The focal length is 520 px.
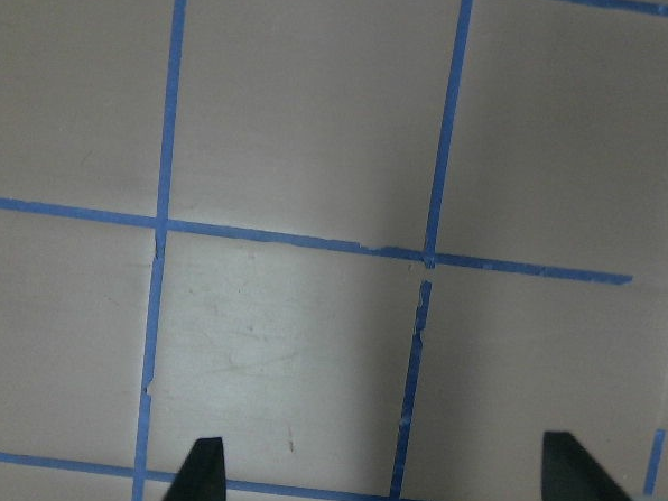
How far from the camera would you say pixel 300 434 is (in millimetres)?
482

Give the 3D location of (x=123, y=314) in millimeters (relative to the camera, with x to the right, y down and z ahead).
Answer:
(-190, 58, 470)

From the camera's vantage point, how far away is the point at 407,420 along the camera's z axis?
480 mm

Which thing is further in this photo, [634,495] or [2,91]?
[634,495]

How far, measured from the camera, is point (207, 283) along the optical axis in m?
0.47

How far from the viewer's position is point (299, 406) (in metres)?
0.48

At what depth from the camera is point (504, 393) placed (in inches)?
18.82

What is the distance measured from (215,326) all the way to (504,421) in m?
0.28

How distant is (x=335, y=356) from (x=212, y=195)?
0.599 ft

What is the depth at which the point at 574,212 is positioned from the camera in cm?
46.2

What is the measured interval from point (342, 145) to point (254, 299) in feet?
0.52

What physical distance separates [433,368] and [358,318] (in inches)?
3.28

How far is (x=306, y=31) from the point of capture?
1.467 feet

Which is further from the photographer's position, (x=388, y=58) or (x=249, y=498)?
(x=249, y=498)

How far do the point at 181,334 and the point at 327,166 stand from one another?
201 millimetres

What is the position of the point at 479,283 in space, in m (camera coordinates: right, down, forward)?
(0.131, 0.029, 0.468)

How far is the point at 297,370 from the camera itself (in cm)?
47.6

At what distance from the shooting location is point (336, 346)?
474 mm

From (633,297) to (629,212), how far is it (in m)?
0.08

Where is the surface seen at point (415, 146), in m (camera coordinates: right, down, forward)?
(0.071, -0.091, 0.456)
